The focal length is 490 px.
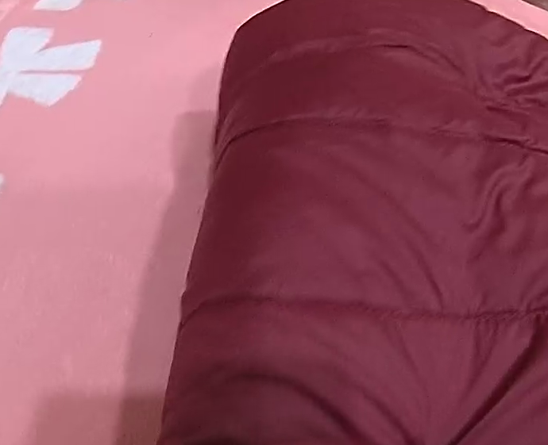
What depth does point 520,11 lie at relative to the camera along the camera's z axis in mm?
427

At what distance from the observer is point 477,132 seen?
5.50 inches

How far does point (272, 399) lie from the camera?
0.311 ft

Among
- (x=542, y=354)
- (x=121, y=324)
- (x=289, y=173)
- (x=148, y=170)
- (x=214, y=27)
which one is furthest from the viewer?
(x=214, y=27)

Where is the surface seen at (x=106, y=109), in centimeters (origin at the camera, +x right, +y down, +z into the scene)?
(-9.8, -7.1, 28.0)

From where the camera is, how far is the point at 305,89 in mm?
159

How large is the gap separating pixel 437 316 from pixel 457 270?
1.4 cm

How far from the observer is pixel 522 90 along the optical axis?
16.5 centimetres

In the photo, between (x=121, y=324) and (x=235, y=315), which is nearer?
(x=235, y=315)

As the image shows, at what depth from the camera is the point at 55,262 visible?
0.630ft

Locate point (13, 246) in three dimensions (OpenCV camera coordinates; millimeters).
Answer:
(-116, 7, 197)

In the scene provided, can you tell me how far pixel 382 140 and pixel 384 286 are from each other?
1.92 inches

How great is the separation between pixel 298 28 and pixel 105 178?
120 millimetres

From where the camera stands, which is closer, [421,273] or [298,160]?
[421,273]

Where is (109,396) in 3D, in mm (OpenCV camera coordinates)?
(-56, 58, 152)

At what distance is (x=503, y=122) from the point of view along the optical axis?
14.5 centimetres

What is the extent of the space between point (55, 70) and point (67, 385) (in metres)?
0.240

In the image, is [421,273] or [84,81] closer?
[421,273]

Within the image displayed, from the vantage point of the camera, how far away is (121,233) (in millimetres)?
209

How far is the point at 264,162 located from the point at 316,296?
47 millimetres

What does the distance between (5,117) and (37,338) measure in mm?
175

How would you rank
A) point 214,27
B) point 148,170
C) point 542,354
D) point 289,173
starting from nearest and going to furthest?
point 542,354
point 289,173
point 148,170
point 214,27

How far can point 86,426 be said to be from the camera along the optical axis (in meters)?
0.142
